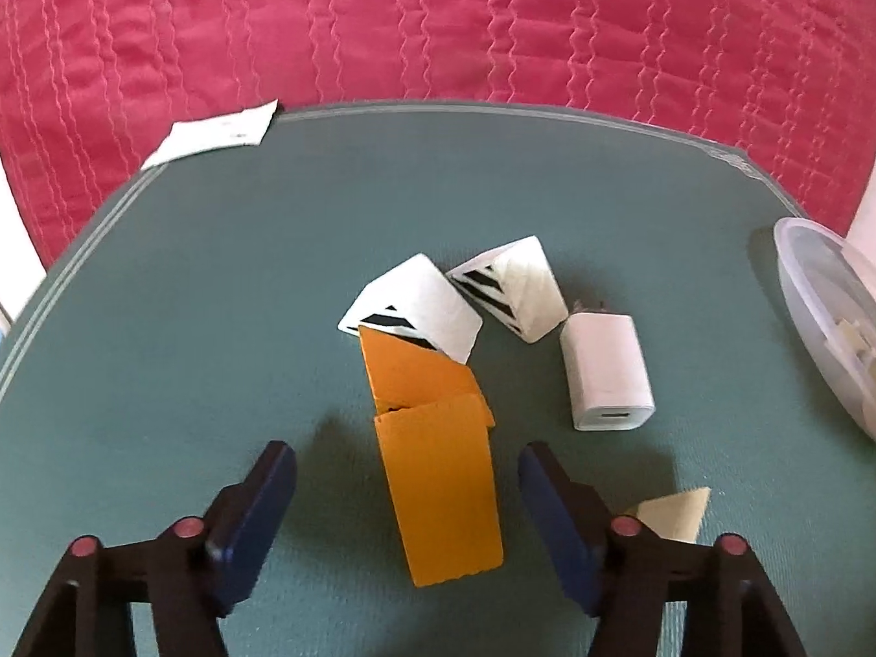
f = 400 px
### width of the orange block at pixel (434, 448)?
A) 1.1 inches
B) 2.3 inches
A) 1.1 inches

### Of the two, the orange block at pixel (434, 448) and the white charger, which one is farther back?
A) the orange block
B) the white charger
B) the white charger

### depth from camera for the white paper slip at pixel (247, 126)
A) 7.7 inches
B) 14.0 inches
B) 14.0 inches

